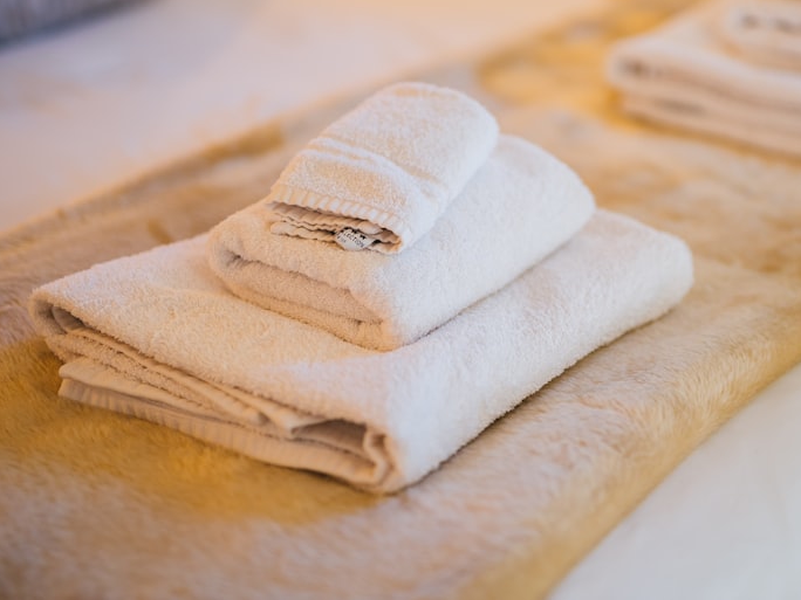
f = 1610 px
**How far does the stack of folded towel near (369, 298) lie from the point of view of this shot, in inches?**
I'd say 35.9 inches.

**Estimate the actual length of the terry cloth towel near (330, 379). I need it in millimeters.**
362 millimeters.

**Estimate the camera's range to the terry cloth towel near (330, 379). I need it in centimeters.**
Roughly 87.7 centimeters.

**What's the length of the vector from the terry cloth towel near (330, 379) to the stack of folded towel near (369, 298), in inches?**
About 2.2 inches.

